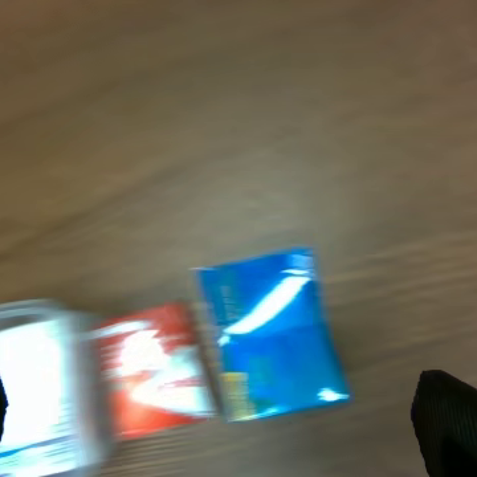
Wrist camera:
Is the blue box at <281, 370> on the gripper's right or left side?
right
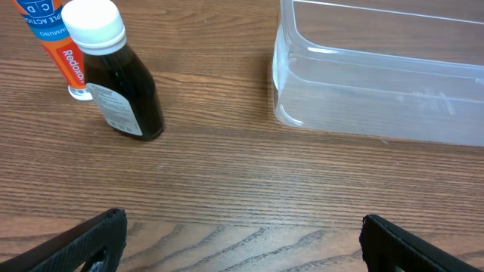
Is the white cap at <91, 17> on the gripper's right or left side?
left
